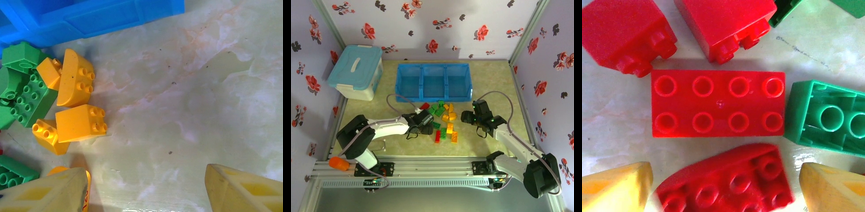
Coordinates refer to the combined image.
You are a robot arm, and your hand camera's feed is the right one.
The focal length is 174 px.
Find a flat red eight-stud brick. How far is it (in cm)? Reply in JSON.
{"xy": [718, 103], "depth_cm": 7.9}
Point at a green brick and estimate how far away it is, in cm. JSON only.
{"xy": [827, 117], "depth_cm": 8.9}
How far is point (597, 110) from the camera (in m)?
0.10
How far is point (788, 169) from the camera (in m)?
0.11
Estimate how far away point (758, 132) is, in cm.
8.1
